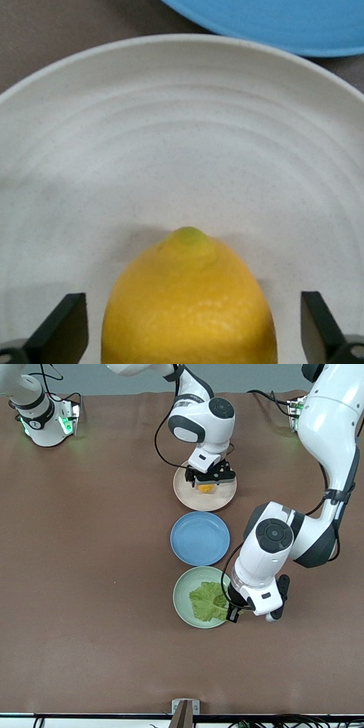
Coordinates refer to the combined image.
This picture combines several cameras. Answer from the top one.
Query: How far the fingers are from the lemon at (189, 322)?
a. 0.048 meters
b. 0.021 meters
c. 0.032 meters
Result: a.
